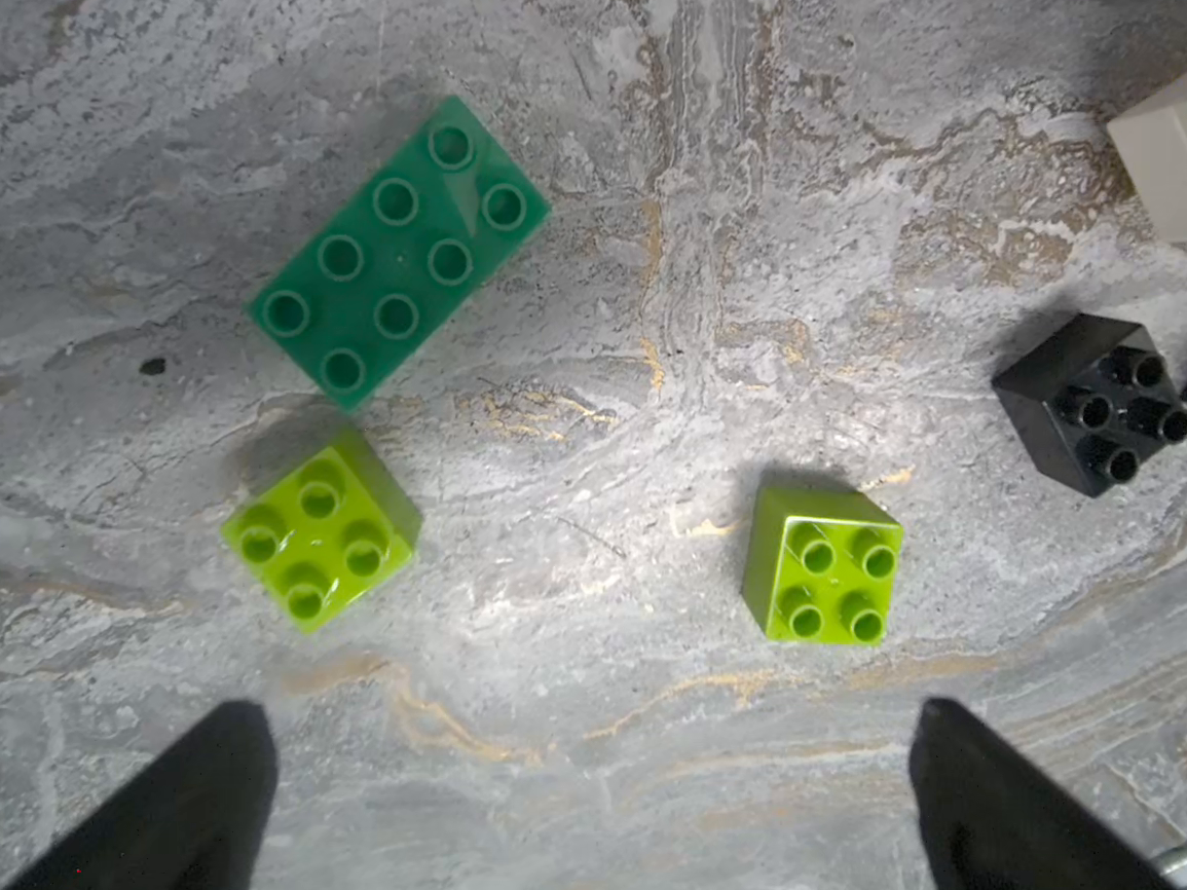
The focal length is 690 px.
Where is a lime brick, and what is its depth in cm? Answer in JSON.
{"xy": [323, 536], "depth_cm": 15.6}
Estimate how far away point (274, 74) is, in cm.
15.8
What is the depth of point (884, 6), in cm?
17.1
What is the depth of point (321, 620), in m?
0.158
